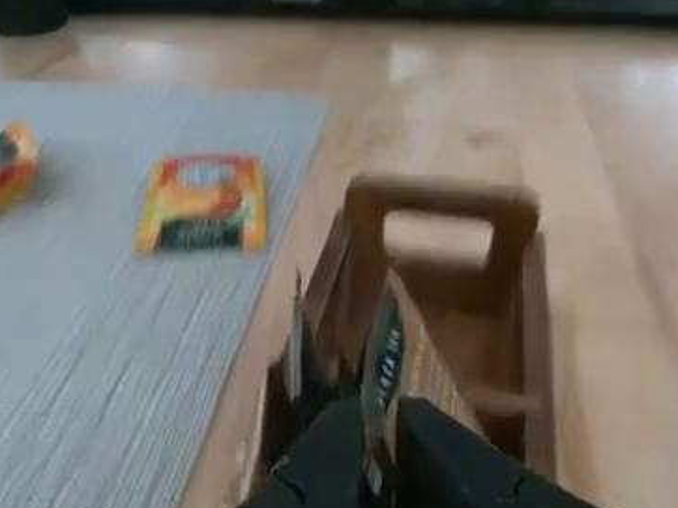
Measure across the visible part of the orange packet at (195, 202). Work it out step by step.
True size: about 6.4 cm
Edge pixels: (145, 204), (265, 200)
Size in the image = sqrt((265 - 145)^2 + (204 - 200)^2) = 120 px
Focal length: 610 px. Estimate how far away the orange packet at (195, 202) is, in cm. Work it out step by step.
Distance = focal length * true size / size in the image = 610 * 6.4 / 120 = 32.5 cm
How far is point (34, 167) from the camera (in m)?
0.34
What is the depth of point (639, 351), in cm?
24.5
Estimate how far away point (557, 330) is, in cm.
25.4
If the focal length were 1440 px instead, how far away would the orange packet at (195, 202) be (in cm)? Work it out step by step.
Distance = focal length * true size / size in the image = 1440 * 6.4 / 120 = 76.8 cm
